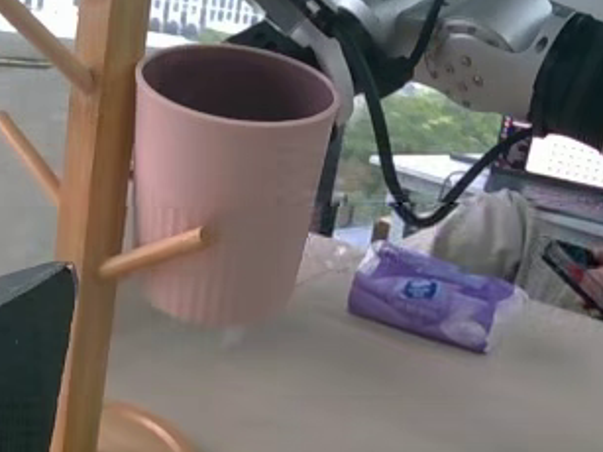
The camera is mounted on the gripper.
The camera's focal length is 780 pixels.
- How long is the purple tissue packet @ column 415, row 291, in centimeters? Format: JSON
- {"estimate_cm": 11.9}
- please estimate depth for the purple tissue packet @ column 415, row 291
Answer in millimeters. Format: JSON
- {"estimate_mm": 625}
